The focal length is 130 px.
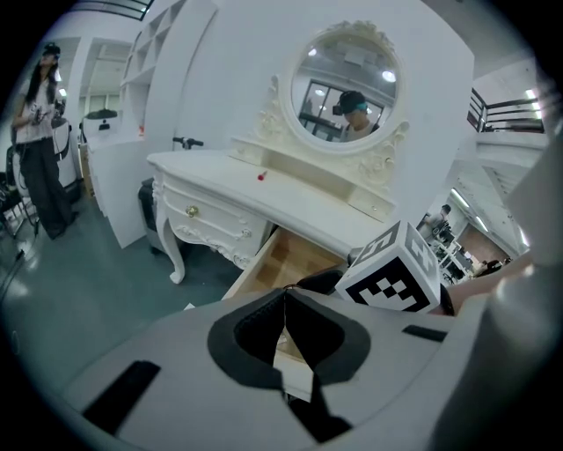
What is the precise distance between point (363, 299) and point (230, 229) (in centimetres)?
30.7

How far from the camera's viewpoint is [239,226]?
31.0 centimetres

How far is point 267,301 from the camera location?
0.083 m

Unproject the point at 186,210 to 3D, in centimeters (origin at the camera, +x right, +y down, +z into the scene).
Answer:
(-25.3, -2.6, 30.4)

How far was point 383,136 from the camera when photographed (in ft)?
1.315

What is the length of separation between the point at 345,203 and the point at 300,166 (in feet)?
0.833

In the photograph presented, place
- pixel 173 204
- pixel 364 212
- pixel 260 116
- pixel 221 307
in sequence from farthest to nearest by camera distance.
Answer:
pixel 260 116 > pixel 364 212 > pixel 173 204 > pixel 221 307

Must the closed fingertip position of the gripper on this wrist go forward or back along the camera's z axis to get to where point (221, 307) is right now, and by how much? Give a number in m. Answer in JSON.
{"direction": "back", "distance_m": 0.040}

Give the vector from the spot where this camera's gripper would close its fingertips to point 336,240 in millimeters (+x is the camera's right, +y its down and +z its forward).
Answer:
(88, -19, 117)

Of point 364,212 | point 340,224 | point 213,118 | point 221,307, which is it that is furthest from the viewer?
point 213,118

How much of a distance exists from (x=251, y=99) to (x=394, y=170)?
0.741 metres

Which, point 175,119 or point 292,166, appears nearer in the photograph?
point 292,166

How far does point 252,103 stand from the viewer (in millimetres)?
514

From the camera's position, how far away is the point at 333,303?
0.074 metres

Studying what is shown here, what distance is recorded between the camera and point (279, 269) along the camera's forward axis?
1.006 feet

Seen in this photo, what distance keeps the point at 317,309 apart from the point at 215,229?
0.340m

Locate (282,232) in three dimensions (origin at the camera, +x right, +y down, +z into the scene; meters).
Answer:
(0.001, 0.031, 0.342)

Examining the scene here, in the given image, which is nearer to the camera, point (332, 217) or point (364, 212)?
point (332, 217)

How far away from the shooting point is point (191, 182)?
0.893 feet

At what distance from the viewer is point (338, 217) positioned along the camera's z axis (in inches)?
12.60

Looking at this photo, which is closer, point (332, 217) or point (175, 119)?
point (332, 217)

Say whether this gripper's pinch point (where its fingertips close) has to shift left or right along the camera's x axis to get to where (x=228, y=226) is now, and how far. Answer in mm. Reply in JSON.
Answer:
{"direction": "left", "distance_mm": 145}

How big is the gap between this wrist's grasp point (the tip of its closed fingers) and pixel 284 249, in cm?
25.7

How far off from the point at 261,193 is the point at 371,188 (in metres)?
0.487

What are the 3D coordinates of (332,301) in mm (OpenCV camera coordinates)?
(33, 53, 77)

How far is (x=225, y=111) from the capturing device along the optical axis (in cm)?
56.6

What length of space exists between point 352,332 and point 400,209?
736 mm
